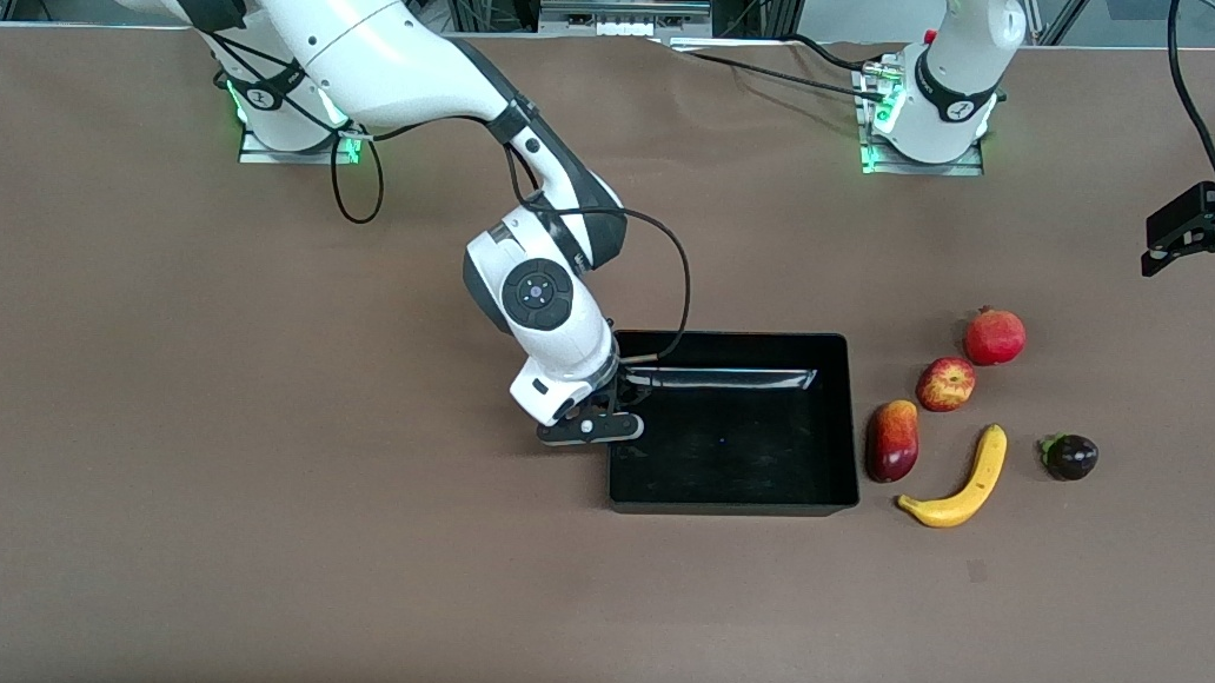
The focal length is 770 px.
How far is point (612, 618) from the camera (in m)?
1.02
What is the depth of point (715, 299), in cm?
117.8
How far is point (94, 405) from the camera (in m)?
1.12
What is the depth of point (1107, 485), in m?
1.08
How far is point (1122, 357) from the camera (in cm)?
114.9
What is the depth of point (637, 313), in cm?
116.8
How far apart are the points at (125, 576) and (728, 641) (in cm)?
81.9
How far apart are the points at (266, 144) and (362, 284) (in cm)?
32.0
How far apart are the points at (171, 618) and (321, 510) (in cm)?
23.6
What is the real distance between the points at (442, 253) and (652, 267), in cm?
33.2
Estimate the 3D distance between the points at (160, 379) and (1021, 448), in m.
1.26
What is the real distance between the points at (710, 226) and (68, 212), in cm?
102.6
